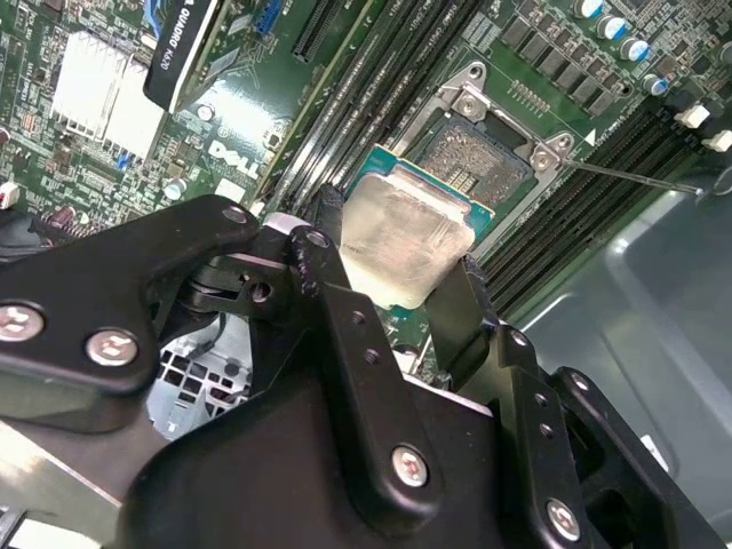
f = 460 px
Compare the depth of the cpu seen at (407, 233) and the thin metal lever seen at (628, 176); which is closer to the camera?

the cpu

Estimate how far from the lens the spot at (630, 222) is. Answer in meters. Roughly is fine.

0.24 metres

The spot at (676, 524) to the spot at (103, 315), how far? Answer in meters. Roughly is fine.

0.10 metres

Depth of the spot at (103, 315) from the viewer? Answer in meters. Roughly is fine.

0.06 metres

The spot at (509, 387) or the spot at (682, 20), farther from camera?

the spot at (682, 20)

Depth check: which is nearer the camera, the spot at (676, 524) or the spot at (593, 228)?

the spot at (676, 524)

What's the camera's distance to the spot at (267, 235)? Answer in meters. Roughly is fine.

0.12 metres

